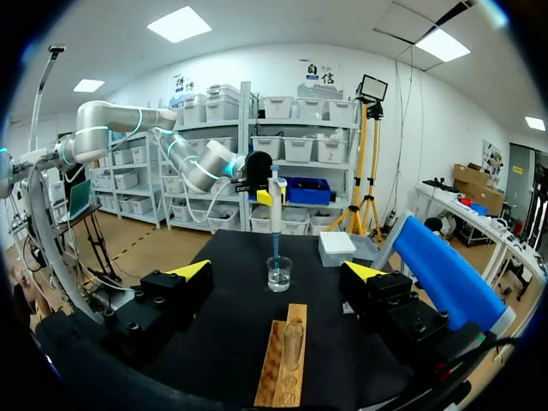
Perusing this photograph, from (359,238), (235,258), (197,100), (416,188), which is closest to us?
(235,258)

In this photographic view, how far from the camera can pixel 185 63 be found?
1980 mm

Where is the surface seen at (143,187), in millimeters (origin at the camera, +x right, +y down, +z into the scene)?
(-2188, -197, 2350)

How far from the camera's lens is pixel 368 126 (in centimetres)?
198.5

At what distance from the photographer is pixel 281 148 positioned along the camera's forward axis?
5.885ft

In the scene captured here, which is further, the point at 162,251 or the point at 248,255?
the point at 162,251

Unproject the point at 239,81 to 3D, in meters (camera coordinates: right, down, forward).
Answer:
(-0.521, -1.602, 2.034)

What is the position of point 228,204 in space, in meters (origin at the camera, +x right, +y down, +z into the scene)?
(-0.631, 0.053, 2.245)

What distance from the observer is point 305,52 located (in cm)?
181.4

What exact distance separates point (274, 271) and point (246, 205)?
1591mm

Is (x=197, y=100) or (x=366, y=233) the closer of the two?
(x=197, y=100)

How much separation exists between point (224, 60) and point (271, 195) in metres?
2.657

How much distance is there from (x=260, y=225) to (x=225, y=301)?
5.119ft

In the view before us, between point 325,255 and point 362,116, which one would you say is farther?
point 362,116

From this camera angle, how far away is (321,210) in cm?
231.8

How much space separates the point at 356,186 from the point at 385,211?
105.4 cm

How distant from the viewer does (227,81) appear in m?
2.048

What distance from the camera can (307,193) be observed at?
1774 millimetres

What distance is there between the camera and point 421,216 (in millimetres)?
2182

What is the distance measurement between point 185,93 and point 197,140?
1086 millimetres

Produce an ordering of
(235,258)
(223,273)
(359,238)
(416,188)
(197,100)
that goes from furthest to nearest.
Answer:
(416,188) → (197,100) → (359,238) → (235,258) → (223,273)

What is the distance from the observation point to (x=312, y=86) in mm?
1953

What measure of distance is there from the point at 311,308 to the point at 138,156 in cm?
277.5
